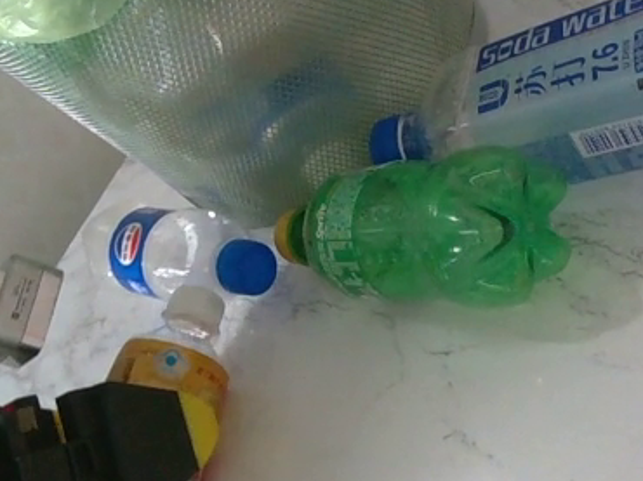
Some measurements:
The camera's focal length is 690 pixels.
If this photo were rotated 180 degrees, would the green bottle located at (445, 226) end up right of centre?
no
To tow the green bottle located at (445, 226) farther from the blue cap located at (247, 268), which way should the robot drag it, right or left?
right
